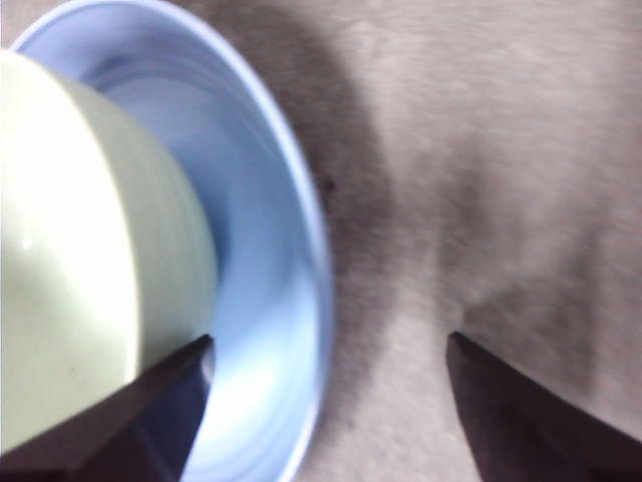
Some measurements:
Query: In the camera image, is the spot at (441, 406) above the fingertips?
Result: No.
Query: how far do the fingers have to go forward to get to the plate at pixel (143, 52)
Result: Estimated 8 centimeters.
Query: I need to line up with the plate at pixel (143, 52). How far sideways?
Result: Should be 7 centimeters left.
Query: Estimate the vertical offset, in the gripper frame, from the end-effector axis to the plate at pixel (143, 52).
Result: The gripper should go 8 centimeters up.
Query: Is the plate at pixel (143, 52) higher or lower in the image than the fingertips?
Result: In the image, the plate at pixel (143, 52) appears higher than the fingertips.
